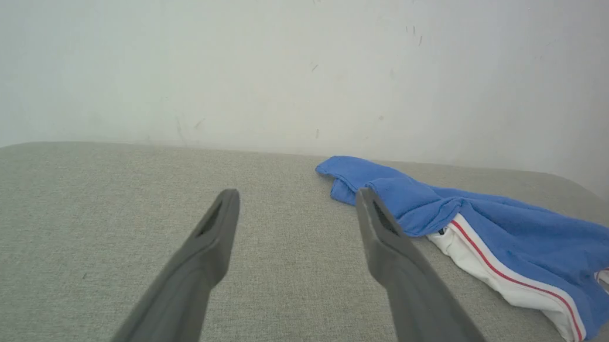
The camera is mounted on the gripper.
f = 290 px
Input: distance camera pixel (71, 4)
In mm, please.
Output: 416 millimetres
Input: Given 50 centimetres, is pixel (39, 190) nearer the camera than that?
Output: yep
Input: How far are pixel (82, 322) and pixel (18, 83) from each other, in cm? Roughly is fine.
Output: 48 centimetres
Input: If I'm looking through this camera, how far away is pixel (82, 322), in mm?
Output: 208 millimetres
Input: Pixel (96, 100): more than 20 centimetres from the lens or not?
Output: yep
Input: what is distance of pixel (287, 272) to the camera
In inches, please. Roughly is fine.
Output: 10 inches
